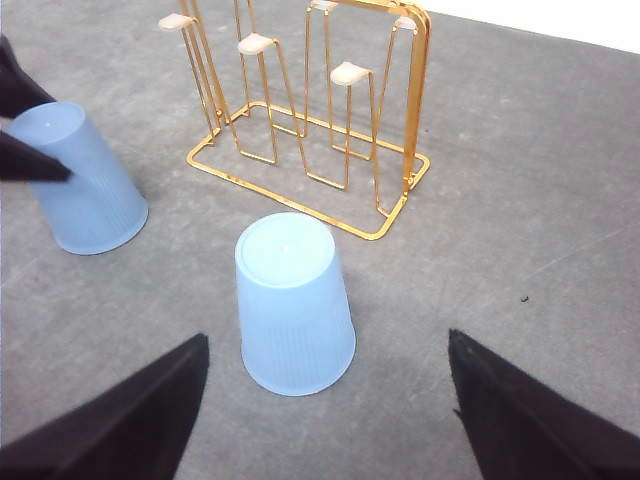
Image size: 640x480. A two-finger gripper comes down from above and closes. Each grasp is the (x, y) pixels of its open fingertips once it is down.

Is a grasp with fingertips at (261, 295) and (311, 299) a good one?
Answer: No

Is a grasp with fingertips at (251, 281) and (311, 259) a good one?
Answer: No

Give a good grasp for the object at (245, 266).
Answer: [[221, 304], [359, 281]]

